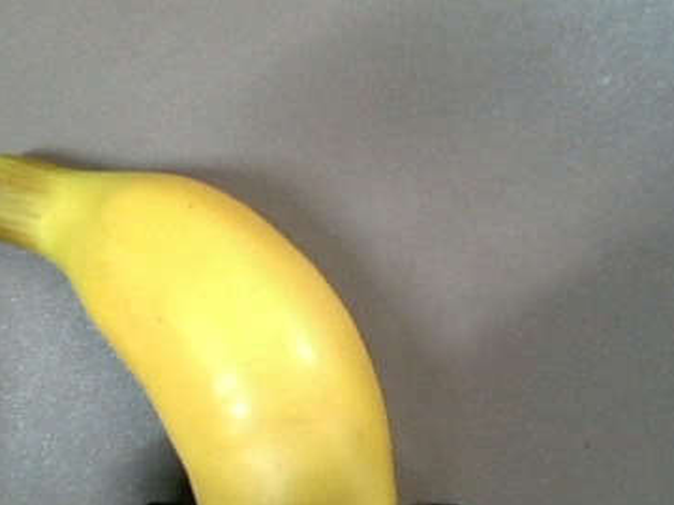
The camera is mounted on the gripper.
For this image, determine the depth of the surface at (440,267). 15.3 cm.
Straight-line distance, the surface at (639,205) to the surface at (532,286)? 2.7 cm.
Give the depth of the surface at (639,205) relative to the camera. 15.0 cm.
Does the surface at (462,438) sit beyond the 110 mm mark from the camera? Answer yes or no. Yes.
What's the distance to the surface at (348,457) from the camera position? 12.0 cm.
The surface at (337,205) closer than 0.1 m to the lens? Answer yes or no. No.
